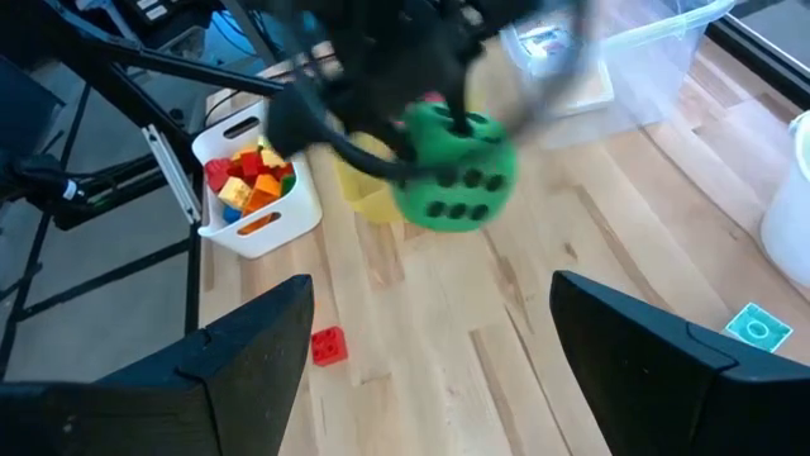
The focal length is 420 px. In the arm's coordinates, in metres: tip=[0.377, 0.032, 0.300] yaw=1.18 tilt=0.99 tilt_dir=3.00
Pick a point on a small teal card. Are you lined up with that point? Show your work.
Small teal card: pixel (758, 326)
Spot straight below the gripper: (543, 434)
Offset right in the image ~ 0.179 m
Offset up in the image ~ 0.068 m
Image right, in the arm's axes = (cos(yaw), sin(yaw)) = (cos(1.18), sin(1.18)) = (0.381, 0.925)
Image up, in the arm's axes = (-sin(yaw), cos(yaw)) = (-0.925, 0.381)
Move = offset right * image right + offset up * image up = 0.179 * (0.381, 0.925) + 0.068 * (-0.925, 0.381) = (0.005, 0.191) m
Target = tip + move = (0.377, 0.032) + (0.005, 0.191) = (0.382, 0.223) m
Length of the move = sqrt(0.005**2 + 0.191**2) = 0.191 m
Lined up (within 0.02 m)? 0.191 >= 0.02, so no
